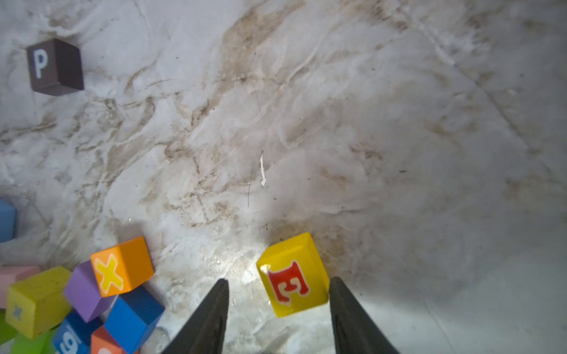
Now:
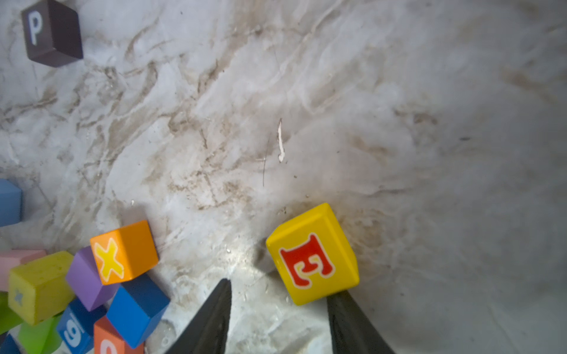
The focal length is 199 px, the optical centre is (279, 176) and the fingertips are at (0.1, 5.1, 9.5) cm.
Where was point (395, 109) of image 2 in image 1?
[351, 147]
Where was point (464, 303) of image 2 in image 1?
[406, 300]
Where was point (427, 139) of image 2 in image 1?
[375, 170]
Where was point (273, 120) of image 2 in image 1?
[256, 151]
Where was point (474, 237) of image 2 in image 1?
[412, 247]
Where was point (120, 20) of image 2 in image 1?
[121, 59]
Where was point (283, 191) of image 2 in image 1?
[265, 211]
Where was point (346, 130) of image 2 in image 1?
[314, 162]
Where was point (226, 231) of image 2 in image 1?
[216, 245]
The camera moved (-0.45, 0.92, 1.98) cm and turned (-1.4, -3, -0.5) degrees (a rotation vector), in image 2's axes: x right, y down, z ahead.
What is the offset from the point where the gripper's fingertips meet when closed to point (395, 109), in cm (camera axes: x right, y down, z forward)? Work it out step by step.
Same point in image 1: (351, 147)
Lens distortion: small
Without the rotation = (351, 147) rotated by (1.4, 3, 0.5) degrees = (364, 142)
Parallax in y = 142 - 109 = 33 px
Pixels from centre = 142 - 176 = -34 px
Depth = (focal length * move down - pixels from centre * move ahead) / parallax = (199 * 0.92 - (-34) * 1.98) / 33 = (183.08 - (-67.32)) / 33 = 250.4 / 33 = 7.6 cm
Right of the camera ≈ 4.4 cm
Down from the camera ≈ -2.4 cm
From the fingertips = (right, down, depth) - fingertips = (4.4, -2.4, 7.6) - (0.1, 5.1, 9.5) = (4.3, -7.5, -1.9) cm
Between the fingers? no
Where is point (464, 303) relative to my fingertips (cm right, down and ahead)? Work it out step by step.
Same point in image 1: (406, 300)
Lens distortion: small
Without the rotation = (406, 300) rotated by (1.4, 3, 0.5) degrees = (418, 299)
Parallax in x = 418 - 464 = -46 px
Pixels from centre = 418 - 279 = 139 px
Depth = (focal length * move right - pixels from centre * move ahead) / parallax = (199 * (-0.45) - 139 * 1.98) / (-46) = (-89.55 - 275.22) / (-46) = -364.77 / (-46) = 7.9 cm
Right of the camera ≈ 7.4 cm
Down from the camera ≈ 4.8 cm
From the fingertips = (right, down, depth) - fingertips = (7.4, 4.8, 7.9) - (0.1, 5.1, 9.5) = (7.3, -0.3, -1.6) cm
Between the fingers? no
